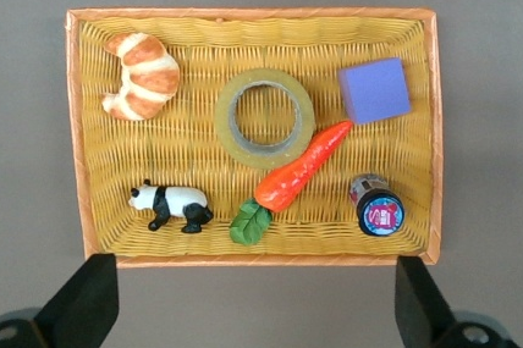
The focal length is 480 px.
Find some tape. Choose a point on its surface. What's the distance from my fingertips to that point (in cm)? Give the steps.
Where the fingertips would meet: pixel (256, 284), depth ≈ 16.4 cm
Tape: pixel (259, 155), depth ≈ 52.6 cm
Ahead = object depth - fingertip depth = 52.6 - 16.4 = 36.2 cm
Right of the fingertips ≈ -1.9 cm
Down from the fingertips ≈ -0.6 cm
Straight-line distance = √(ahead² + right² + down²) = √(36.2² + (-1.9)² + (-0.6)²) = 36.3 cm
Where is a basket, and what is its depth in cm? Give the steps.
Position in the image: (175, 149)
Opposite edges: (72, 138), (441, 134)
Size in the image = √((441 - 72)² + (138 - 134)²) = 369 px
Physical size ≈ 39.7 cm
Depth = focal length × physical size / size in the image = 480 × 39.7 / 369 = 51.6 cm
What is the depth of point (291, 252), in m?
0.53
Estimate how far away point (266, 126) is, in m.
0.57
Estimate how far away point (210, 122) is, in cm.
57.1
